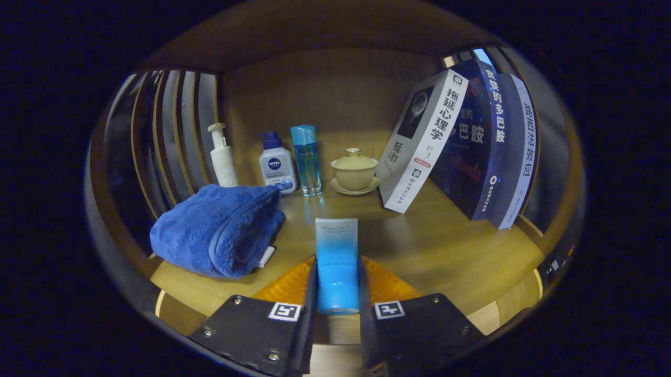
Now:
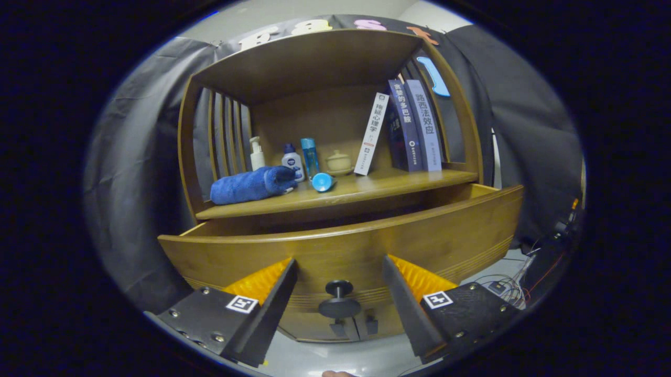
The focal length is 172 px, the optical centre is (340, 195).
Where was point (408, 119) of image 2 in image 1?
[501, 136]
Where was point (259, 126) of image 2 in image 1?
[229, 101]
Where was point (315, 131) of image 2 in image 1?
[316, 109]
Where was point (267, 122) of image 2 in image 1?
[242, 94]
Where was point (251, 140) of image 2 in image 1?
[211, 129]
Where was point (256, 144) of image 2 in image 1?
[217, 134]
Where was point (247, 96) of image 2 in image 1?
[216, 60]
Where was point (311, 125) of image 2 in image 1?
[311, 99]
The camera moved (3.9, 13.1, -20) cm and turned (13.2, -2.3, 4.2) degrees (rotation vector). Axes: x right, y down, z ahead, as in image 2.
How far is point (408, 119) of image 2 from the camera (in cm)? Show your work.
Match in image 1: (501, 136)
Lens distortion: too large to triangulate
Depth ≈ 33.2 cm
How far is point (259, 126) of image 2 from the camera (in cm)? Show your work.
Match in image 1: (229, 101)
Lens distortion: too large to triangulate
Depth ≈ 53.7 cm
